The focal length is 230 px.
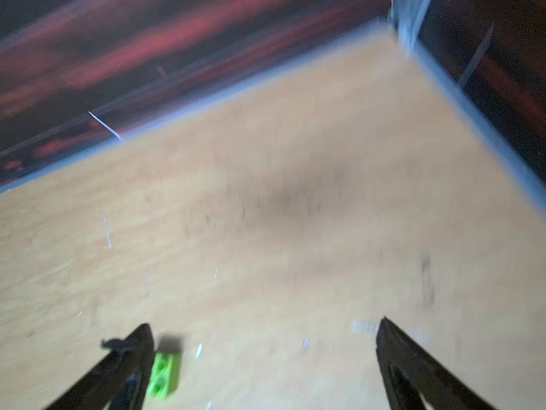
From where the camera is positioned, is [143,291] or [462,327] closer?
[462,327]

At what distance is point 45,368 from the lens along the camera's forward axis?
0.248 m

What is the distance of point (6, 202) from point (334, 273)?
52.7 cm

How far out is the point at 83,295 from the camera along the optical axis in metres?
0.273

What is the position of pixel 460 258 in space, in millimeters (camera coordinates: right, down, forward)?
(175, 47, 226)

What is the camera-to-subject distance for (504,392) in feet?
0.616

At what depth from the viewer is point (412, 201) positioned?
25.2 cm

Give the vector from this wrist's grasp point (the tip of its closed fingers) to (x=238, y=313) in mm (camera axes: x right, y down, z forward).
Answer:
(-31, 55, 143)

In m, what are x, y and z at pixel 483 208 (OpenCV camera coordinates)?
(0.207, 0.003, 0.240)

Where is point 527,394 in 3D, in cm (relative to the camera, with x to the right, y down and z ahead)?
(19.2, 13.4, 18.6)

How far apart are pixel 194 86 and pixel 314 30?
20.5cm

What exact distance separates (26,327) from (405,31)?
63.2 centimetres

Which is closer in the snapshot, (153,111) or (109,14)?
(109,14)

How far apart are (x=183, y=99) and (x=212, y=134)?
0.099m

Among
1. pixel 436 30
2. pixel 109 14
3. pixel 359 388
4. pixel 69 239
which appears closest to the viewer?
pixel 359 388

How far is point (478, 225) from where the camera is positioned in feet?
0.770

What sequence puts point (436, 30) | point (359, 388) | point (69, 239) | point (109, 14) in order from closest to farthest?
point (359, 388)
point (109, 14)
point (69, 239)
point (436, 30)

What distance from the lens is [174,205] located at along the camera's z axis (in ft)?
0.980

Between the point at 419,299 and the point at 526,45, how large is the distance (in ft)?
0.931

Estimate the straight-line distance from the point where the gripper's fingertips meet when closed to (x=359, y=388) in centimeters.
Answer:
16.3

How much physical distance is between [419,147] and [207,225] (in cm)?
26.2

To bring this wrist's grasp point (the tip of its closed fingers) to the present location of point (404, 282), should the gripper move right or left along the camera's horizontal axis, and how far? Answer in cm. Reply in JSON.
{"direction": "right", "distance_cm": 12.9}

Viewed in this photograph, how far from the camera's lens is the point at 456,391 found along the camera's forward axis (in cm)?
6.3

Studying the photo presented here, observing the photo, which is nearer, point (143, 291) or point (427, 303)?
point (427, 303)

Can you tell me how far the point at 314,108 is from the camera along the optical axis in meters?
0.319

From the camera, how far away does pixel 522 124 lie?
27.7 cm

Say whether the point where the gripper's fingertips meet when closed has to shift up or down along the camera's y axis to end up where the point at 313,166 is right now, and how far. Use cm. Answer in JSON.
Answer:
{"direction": "up", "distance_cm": 9.4}
